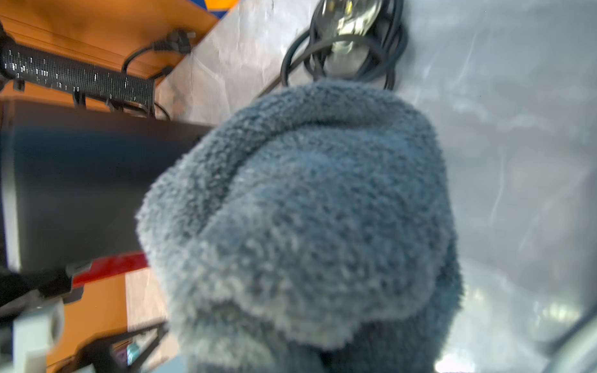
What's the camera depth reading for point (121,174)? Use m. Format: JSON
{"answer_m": 0.182}
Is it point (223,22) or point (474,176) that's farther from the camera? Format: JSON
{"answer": "point (223,22)"}
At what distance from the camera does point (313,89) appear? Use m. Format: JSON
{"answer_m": 0.060}
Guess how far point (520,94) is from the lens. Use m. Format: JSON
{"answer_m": 0.125}
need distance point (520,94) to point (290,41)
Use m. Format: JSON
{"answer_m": 0.195}
